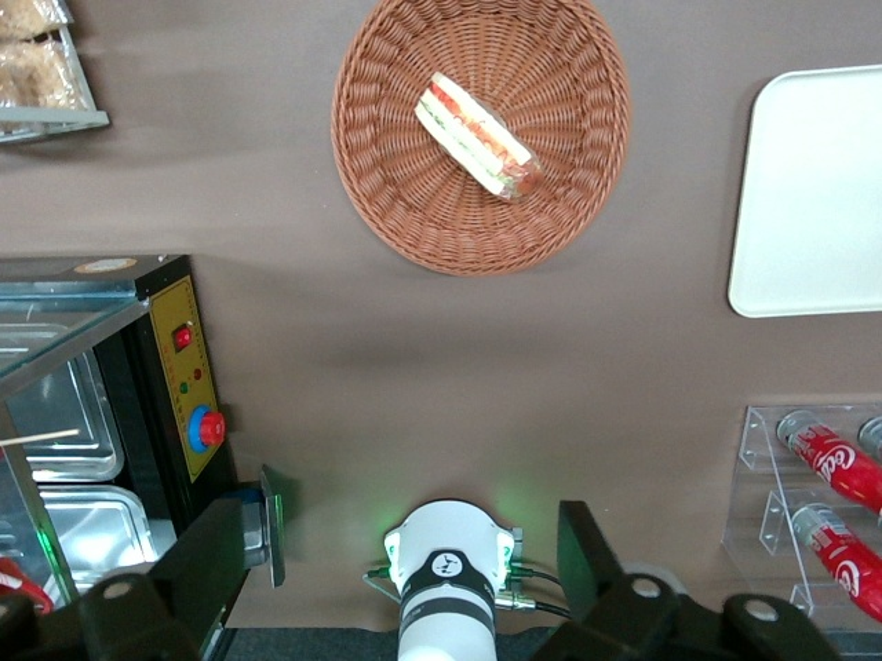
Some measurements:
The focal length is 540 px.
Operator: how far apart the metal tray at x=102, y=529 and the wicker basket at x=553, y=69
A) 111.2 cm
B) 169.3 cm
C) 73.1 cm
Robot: C
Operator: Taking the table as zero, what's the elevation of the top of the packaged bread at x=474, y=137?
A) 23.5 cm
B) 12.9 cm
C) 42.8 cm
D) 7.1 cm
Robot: B
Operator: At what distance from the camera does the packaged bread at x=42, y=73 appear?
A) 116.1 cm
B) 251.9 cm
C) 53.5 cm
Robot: C
